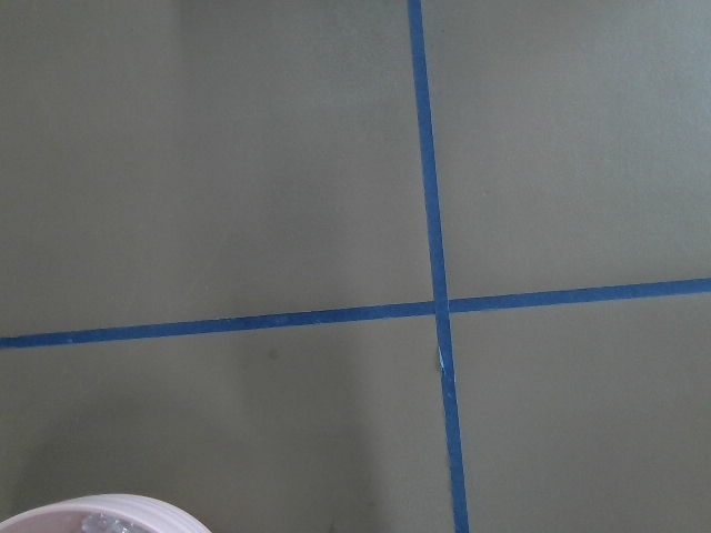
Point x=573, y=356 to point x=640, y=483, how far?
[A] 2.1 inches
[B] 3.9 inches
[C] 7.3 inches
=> [B] 3.9 inches
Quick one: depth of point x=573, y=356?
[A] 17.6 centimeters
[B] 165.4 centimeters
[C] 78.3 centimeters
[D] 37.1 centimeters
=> [D] 37.1 centimeters
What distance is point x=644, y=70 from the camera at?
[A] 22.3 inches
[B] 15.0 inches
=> [B] 15.0 inches
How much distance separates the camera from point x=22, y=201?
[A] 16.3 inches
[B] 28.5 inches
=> [A] 16.3 inches
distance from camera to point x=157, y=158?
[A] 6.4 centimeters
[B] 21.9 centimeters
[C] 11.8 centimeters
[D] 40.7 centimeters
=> [D] 40.7 centimeters
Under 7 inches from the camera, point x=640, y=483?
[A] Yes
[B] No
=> [B] No
